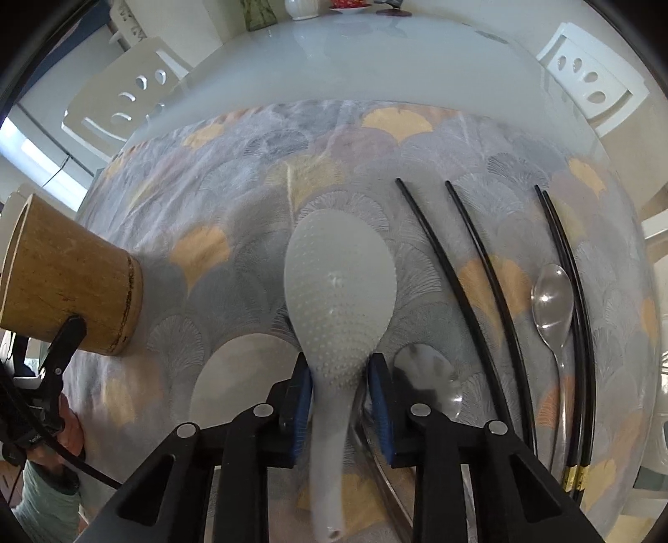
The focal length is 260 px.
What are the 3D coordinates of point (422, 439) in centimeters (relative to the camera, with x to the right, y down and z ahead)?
(2.6, 4.3, 6.6)

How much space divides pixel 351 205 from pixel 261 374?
0.114m

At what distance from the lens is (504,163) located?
14.6 centimetres

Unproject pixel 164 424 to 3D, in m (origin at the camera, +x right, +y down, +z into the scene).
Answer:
(-0.119, 0.089, 0.133)

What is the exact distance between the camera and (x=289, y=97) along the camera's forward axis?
0.209m

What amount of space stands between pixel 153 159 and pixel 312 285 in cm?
27.4

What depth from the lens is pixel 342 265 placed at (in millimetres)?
119

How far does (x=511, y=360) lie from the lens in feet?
0.377

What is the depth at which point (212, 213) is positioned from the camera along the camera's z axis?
0.170 m

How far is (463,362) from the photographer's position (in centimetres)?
12.0

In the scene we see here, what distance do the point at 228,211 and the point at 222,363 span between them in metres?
0.105

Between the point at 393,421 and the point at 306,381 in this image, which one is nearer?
the point at 393,421

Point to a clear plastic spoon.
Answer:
(552, 301)

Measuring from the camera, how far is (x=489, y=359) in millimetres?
117

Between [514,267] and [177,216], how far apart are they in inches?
9.83

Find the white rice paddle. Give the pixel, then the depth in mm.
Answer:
[340, 283], 118 mm

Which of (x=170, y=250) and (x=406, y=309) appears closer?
(x=406, y=309)

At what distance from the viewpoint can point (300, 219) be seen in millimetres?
157
